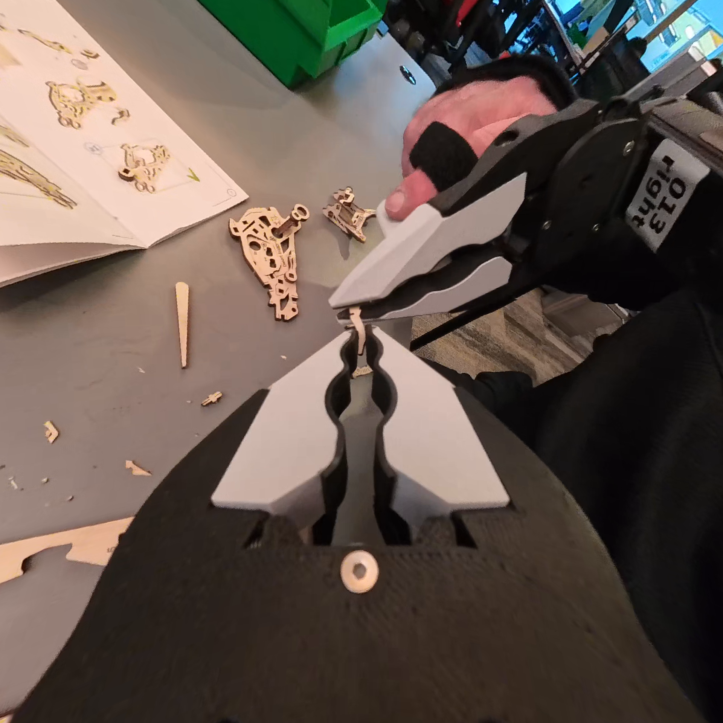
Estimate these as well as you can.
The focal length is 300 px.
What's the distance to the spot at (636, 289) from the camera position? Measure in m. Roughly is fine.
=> 0.30 meters
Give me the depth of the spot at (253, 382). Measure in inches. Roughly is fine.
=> 7 inches
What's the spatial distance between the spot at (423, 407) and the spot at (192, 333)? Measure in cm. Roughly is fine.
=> 15 centimeters
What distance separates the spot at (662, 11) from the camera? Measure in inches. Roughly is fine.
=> 150 inches
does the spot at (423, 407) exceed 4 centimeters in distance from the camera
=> yes
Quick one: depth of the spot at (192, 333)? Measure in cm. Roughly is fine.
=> 18 centimeters
